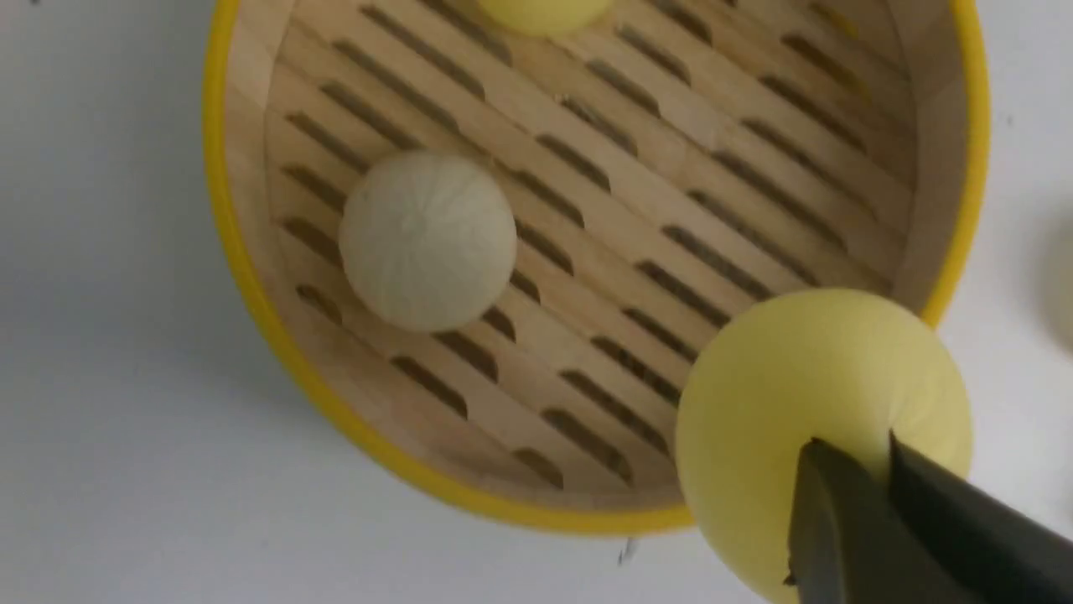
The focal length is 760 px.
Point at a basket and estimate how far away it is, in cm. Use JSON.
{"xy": [728, 145], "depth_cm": 24.8}
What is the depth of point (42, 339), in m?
0.278
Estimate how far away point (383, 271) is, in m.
0.222
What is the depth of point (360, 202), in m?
0.223
